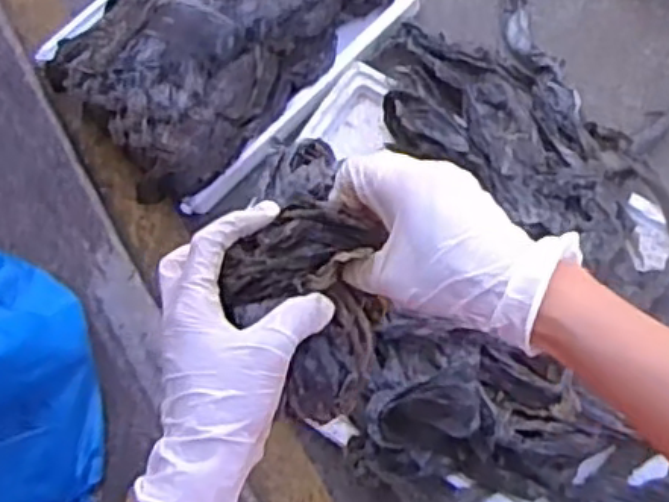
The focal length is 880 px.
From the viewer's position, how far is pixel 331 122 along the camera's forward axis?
1660 mm

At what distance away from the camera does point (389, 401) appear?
1414 mm

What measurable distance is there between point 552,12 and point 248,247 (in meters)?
1.365

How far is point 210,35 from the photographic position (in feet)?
4.971

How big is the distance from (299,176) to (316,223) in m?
0.051

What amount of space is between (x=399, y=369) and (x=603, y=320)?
102.7cm

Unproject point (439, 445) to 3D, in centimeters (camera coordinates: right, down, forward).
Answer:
(17.4, 31.3, 143.2)

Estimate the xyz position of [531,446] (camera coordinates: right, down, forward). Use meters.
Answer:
(0.314, 0.307, 1.379)

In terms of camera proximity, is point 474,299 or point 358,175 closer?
point 474,299

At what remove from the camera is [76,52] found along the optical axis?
61.66 inches

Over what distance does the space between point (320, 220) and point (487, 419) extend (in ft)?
3.035

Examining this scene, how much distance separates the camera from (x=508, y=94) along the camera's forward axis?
158.3 cm

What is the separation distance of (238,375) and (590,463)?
1102 millimetres

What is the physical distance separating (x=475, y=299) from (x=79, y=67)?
1268 millimetres

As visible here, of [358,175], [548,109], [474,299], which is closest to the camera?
[474,299]

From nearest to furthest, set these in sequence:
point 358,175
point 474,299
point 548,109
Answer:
point 474,299
point 358,175
point 548,109

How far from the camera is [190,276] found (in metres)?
0.481

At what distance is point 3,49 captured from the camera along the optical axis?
5.356 ft

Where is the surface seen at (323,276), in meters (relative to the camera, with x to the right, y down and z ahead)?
(-0.004, 0.014, 0.489)

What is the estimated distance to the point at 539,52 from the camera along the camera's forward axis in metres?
1.628

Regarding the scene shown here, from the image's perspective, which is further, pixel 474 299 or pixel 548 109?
pixel 548 109

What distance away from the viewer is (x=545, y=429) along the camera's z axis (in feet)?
4.528
